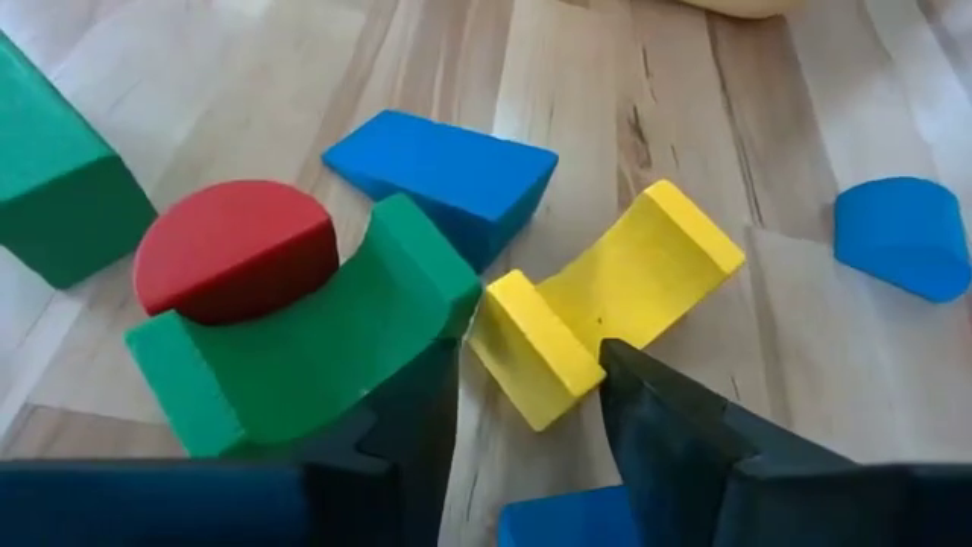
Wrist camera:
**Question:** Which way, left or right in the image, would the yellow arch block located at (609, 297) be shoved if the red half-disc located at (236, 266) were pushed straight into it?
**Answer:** Right

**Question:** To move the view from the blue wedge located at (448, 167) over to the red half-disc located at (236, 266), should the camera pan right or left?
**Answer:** Left

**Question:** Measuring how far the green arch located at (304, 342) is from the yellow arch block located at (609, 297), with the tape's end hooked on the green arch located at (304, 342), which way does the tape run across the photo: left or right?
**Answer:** Right

